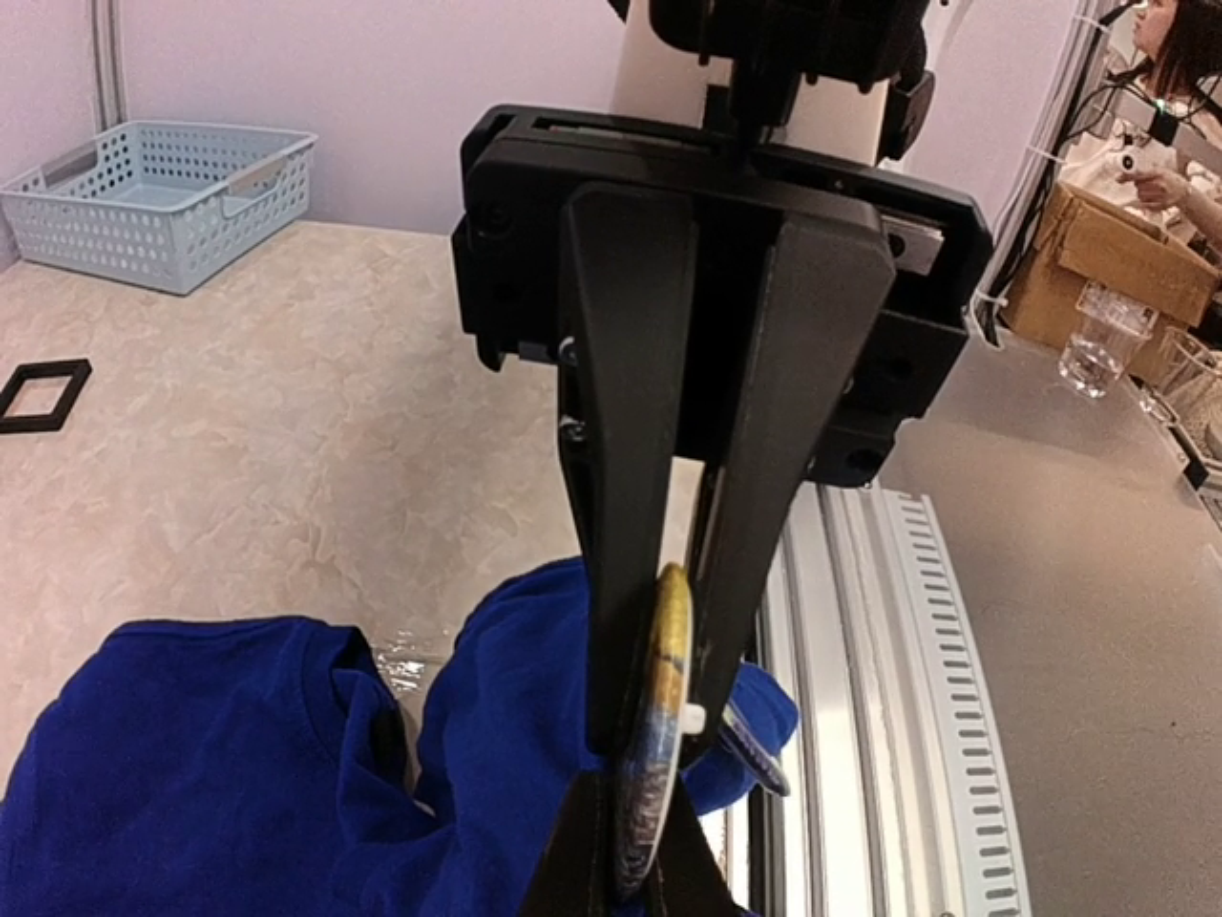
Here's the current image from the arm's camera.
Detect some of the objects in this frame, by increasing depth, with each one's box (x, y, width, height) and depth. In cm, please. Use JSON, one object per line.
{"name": "black square frame", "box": [0, 359, 92, 77], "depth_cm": 37.1}
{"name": "light blue plastic basket", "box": [0, 122, 317, 172], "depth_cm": 40.5}
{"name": "cardboard box", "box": [1002, 183, 220, 195], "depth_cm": 55.7}
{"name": "clear plastic cup", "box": [1058, 283, 99, 116], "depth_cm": 56.8}

